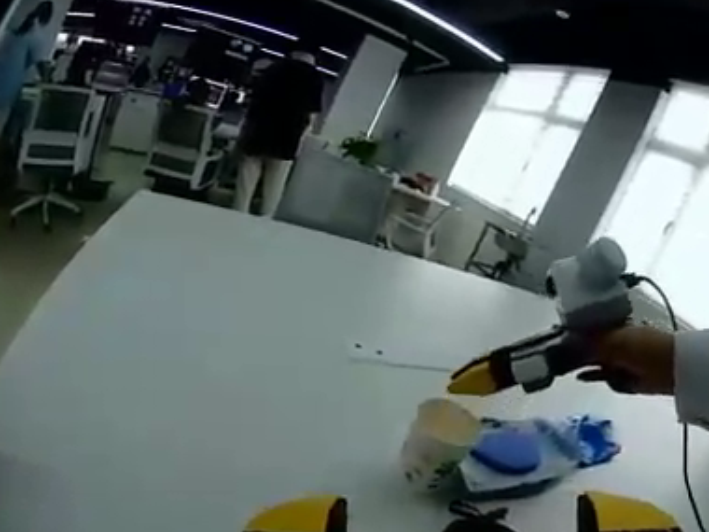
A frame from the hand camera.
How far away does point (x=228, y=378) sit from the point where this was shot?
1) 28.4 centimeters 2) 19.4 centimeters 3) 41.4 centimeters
3) 41.4 centimeters
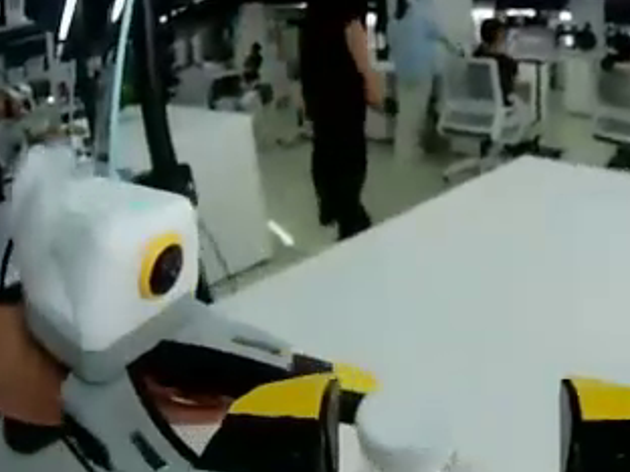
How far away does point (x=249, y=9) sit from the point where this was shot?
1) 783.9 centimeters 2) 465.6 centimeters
2) 465.6 centimeters
